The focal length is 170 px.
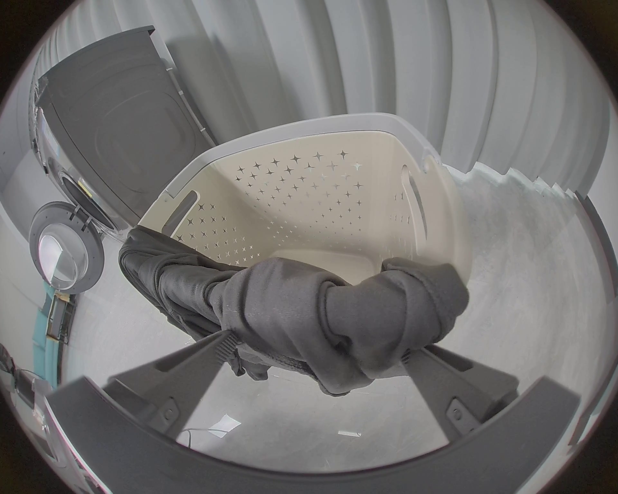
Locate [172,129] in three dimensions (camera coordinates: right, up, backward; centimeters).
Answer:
(-40.6, 34.6, -34.3)

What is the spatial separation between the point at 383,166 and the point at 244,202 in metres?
0.306

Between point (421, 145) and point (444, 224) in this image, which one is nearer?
point (444, 224)

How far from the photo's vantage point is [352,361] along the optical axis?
7.7 cm

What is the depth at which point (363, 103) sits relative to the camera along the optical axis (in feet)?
1.461

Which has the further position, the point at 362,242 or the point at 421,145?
the point at 362,242

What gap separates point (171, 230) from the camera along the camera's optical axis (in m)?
0.254

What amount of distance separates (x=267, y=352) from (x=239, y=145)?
32.4cm

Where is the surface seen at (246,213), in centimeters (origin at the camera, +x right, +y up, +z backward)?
(-15.8, 8.1, -39.5)

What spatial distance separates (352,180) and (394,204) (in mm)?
88

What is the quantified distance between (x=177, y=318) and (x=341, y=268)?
0.372 metres

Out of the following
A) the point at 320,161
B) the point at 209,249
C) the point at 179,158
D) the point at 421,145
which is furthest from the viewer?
the point at 179,158

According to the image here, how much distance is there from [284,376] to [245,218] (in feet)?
1.302

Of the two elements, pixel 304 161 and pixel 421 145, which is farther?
pixel 304 161

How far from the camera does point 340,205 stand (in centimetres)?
32.8

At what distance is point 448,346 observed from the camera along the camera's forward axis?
0.905 feet

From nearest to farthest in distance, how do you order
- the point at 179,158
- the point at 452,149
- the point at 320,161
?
the point at 320,161
the point at 179,158
the point at 452,149

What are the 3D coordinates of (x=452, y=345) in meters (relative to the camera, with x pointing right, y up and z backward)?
(0.325, -0.228, -0.273)

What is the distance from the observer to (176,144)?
36.8 cm

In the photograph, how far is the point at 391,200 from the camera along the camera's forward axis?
0.236 metres

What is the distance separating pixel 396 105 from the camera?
444 mm

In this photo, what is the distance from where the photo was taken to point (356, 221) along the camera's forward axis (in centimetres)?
34.9

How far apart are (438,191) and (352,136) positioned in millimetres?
173
